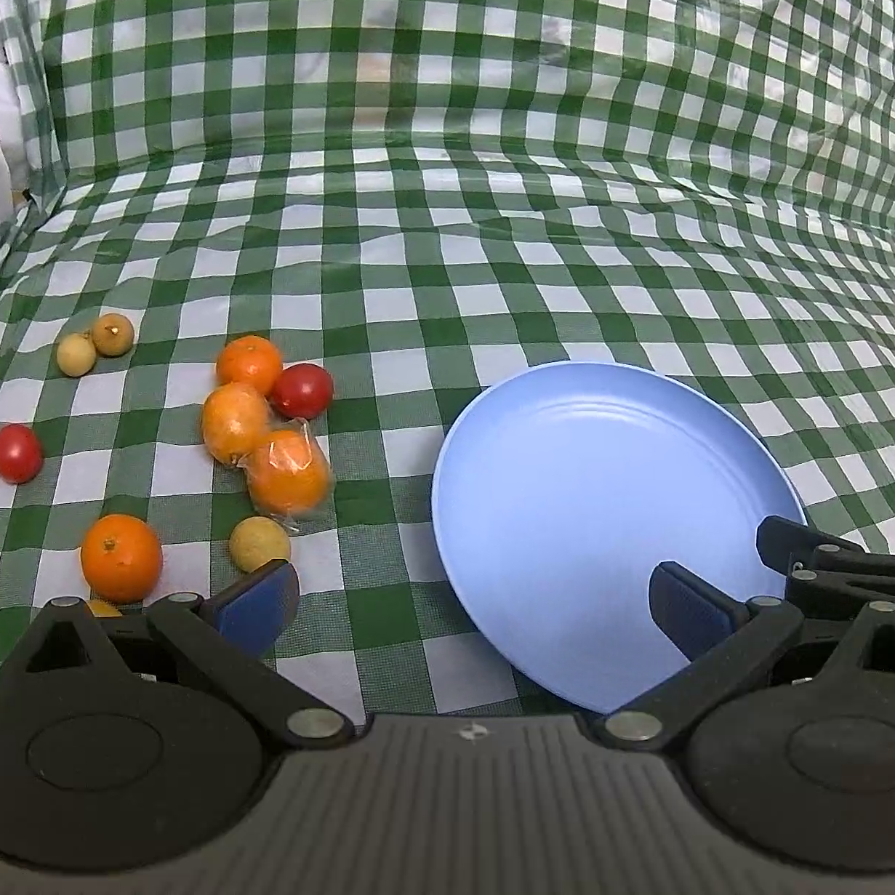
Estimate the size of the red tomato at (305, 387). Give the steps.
Physical size ≈ 3.2 cm
Opposite edges: (284, 416), (321, 367)
Apparent size = √((321 - 284)² + (416 - 367)²) = 61 px
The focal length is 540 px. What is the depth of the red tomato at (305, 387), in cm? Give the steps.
Depth = focal length · physical size / apparent size = 540 · 3.2 / 61 = 28.3 cm
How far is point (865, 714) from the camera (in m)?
0.051
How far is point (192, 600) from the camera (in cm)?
9.2
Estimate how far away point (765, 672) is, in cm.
7.1
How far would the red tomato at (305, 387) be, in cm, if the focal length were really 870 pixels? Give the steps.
Depth = focal length · physical size / apparent size = 870 · 3.2 / 61 = 45.6 cm
